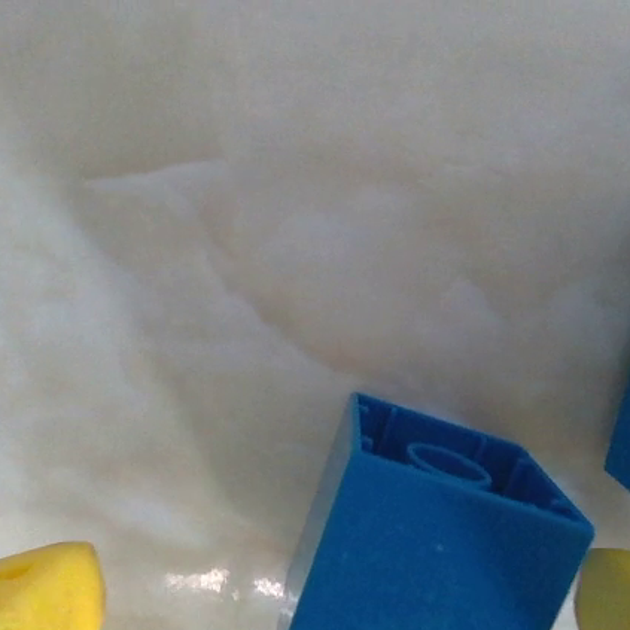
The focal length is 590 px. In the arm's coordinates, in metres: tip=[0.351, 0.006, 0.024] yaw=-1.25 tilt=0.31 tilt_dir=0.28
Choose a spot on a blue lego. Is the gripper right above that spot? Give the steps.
Blue lego: at (426, 589)
Spot straight below the gripper: (339, 576)
Error right in the picture: about 0.010 m
Error up in the picture: about 0.009 m (measured in the arm's xy plane; from this camera angle, the point appears below the landing spot)
Picture right, in the arm's axes = (cos(yaw), sin(yaw)) = (cos(-1.25), sin(-1.25)) = (0.315, -0.949)
Picture up, in the arm's axes = (-sin(yaw), cos(yaw)) = (0.949, 0.315)
Move = error right * picture right + error up * picture up = 0.010 * (0.315, -0.949) + 0.009 * (0.949, 0.315) = (0.012, -0.007) m
Target = tip + move = (0.351, 0.006) + (0.012, -0.007) = (0.363, -0.001) m
Length of the move = sqrt(0.012^2 + (-0.007)^2) = 0.014 m
Lined up (within 0.02 m)? 0.014 < 0.02, so yes
